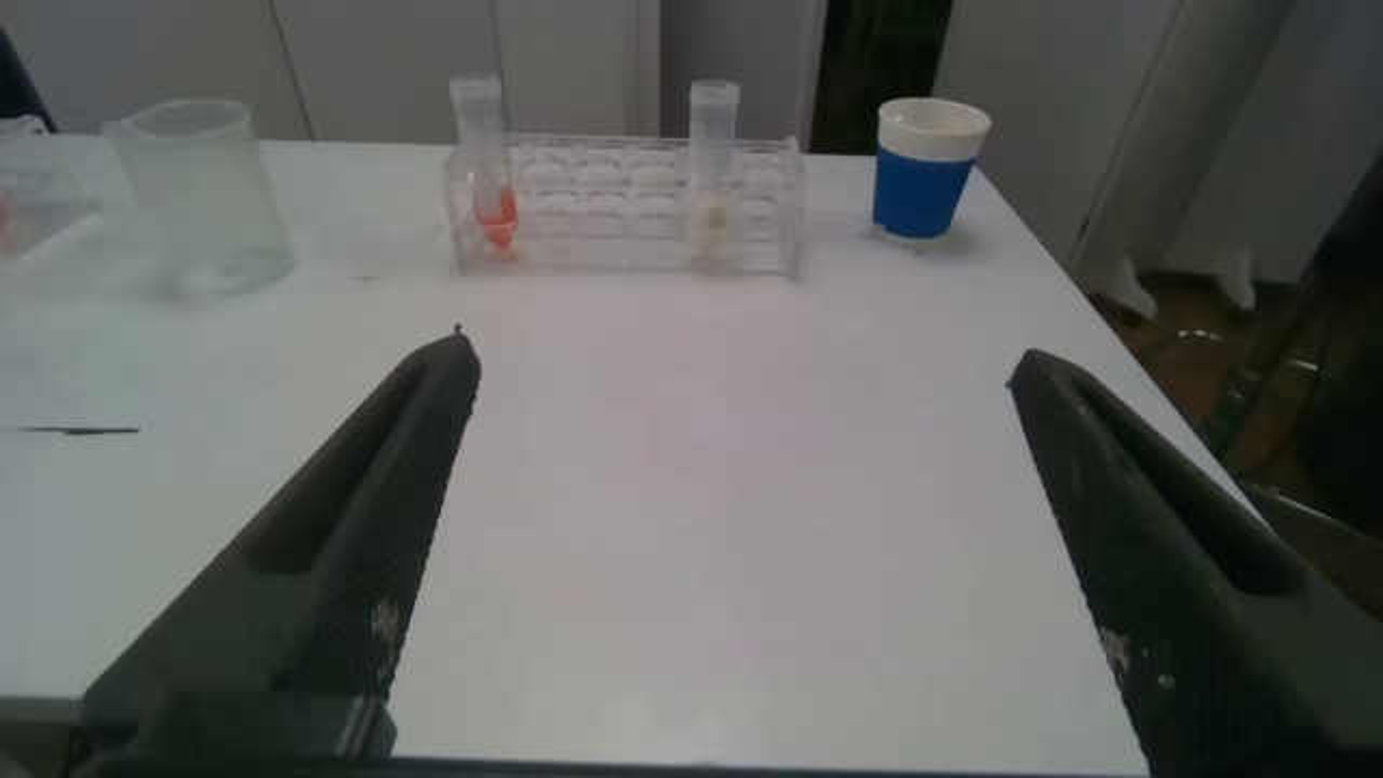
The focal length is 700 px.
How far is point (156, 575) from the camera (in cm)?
28.9
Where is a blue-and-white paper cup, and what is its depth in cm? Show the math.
Pixel: (934, 130)
Endpoints: (928, 236), (936, 100)
Size in the image = sqrt((936 - 928)^2 + (236 - 100)^2) = 136 px
Actual size: about 10.0 cm
Depth = focal length * actual size / size in the image = 700 * 10.0 / 136 = 51.5 cm
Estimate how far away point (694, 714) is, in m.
0.250
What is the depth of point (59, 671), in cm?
25.7
